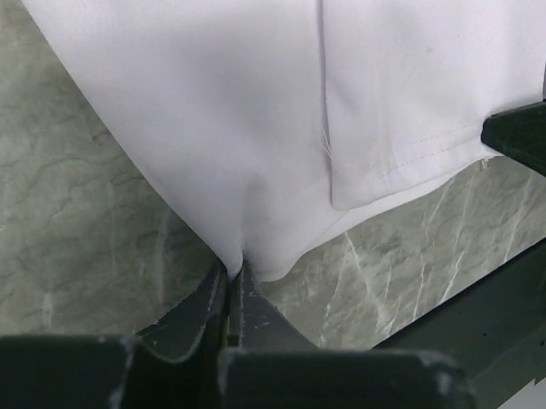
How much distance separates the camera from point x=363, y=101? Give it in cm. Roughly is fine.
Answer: 15 centimetres
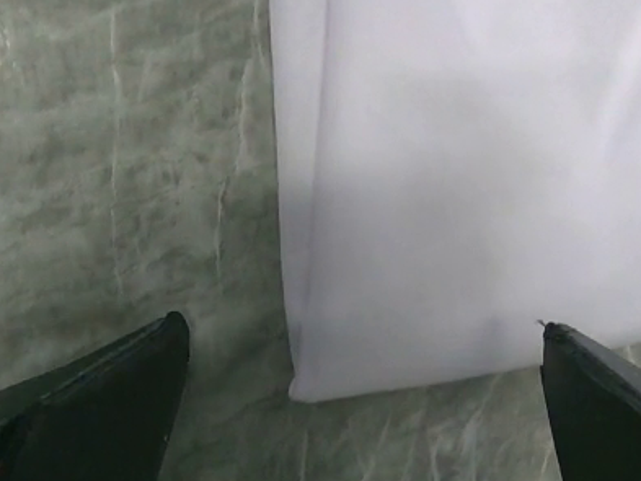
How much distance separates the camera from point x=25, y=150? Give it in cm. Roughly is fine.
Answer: 14 centimetres
